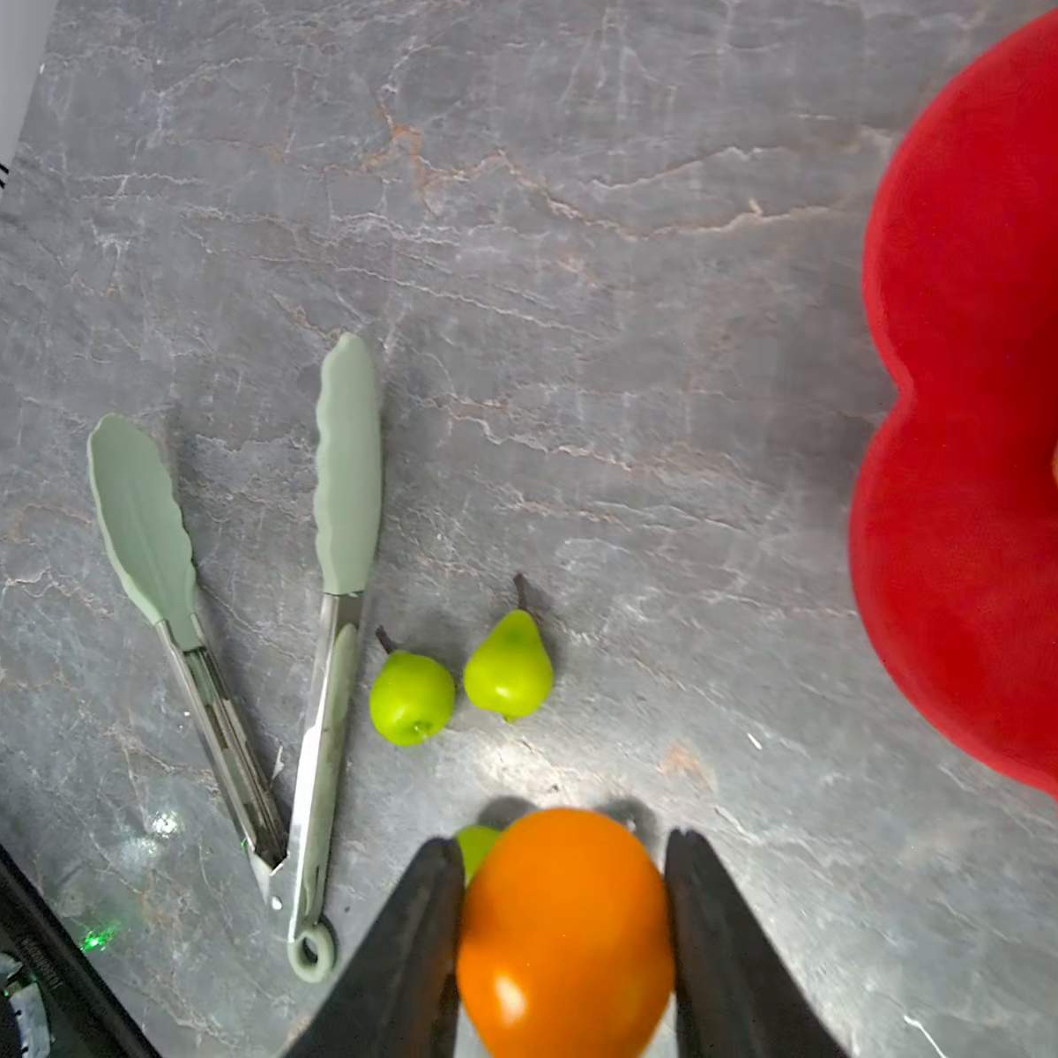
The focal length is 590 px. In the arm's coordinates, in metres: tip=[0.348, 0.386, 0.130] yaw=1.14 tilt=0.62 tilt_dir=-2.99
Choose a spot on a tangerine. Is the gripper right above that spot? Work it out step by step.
Tangerine: pixel (565, 927)
Where the gripper would land: (567, 866)
Gap right in the image ≈ 0.006 m
Gap up in the image ≈ 0.002 m
Image right, in the arm's axes = (cos(yaw), sin(yaw)) = (cos(1.14), sin(1.14)) = (0.418, 0.909)
Image up, in the arm's axes = (-sin(yaw), cos(yaw)) = (-0.909, 0.418)
Move = gap right × image right + gap up × image up = 0.006 × (0.418, 0.909) + 0.002 × (-0.909, 0.418) = (0.001, 0.006) m
Target = tip + move = (0.348, 0.386) + (0.001, 0.006) = (0.349, 0.392) m
Length of the move = √(0.001² + 0.006²) = 0.006 m
Lined up (within 0.02 m)? 0.006 < 0.02, so yes
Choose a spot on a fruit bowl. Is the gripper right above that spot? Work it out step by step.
Fruit bowl: pixel (1014, 566)
Where the gripper would land: (567, 866)
Gap right in the image ≈ 0.088 m
Gap up in the image ≈ 0.046 m
Image right, in the arm's axes = (cos(yaw), sin(yaw)) = (cos(1.14), sin(1.14)) = (0.418, 0.909)
Image up, in the arm's axes = (-sin(yaw), cos(yaw)) = (-0.909, 0.418)
Move = gap right × image right + gap up × image up = 0.088 × (0.418, 0.909) + 0.046 × (-0.909, 0.418) = (-0.005, 0.099) m
Target = tip + move = (0.348, 0.386) + (-0.005, 0.099) = (0.343, 0.485) m
Length of the move = √((-0.005)² + 0.099²) = 0.099 m
Lined up (within 0.02 m)? 0.099 ≥ 0.02, so no
